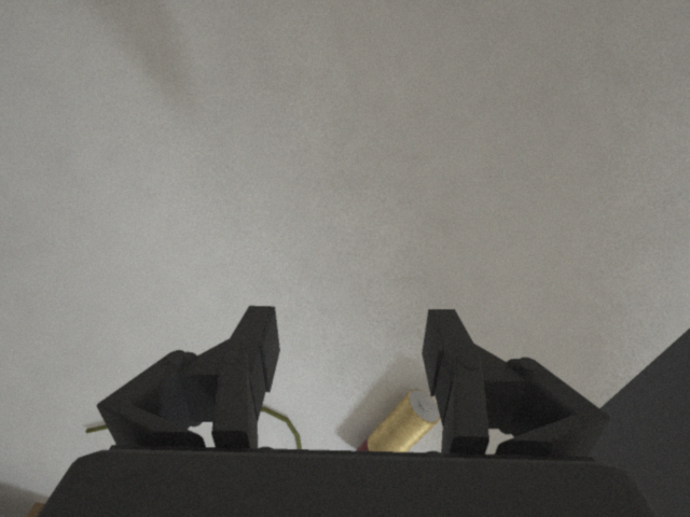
Distance from the fingertips to the battery: 10.1 cm.
Distance from the fingertips to the point at (65, 260): 14.4 cm.
Distance from the fingertips to the point at (21, 214): 15.5 cm.
